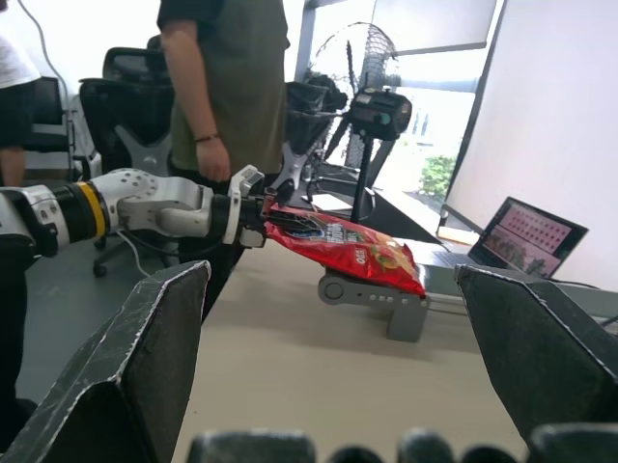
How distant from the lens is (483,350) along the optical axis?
3.58 inches

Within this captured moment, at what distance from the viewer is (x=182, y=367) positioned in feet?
0.259

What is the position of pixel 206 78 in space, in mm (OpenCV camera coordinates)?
(-240, -374, 923)

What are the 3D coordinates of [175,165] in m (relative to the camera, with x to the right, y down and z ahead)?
(-0.337, -0.173, 0.987)

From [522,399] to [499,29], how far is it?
1490 millimetres

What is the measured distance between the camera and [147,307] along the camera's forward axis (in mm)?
69

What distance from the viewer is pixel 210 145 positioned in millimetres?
920

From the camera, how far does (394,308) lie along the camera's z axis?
43.2cm

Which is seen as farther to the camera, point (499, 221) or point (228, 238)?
point (499, 221)

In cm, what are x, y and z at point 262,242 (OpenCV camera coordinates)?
(-5.2, 1.3, 46.3)

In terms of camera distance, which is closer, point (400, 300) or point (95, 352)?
point (95, 352)

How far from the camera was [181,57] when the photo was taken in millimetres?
881

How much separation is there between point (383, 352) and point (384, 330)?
0.043m

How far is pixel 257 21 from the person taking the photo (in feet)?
3.028

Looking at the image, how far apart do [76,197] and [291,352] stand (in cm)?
26.5

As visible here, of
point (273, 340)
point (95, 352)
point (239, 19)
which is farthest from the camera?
point (239, 19)

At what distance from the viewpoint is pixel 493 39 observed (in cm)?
126.1

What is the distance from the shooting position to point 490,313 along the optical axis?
0.288 ft

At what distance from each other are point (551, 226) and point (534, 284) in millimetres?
905

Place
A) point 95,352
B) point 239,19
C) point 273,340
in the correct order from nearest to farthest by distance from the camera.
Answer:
point 95,352, point 273,340, point 239,19

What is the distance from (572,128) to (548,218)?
0.272m
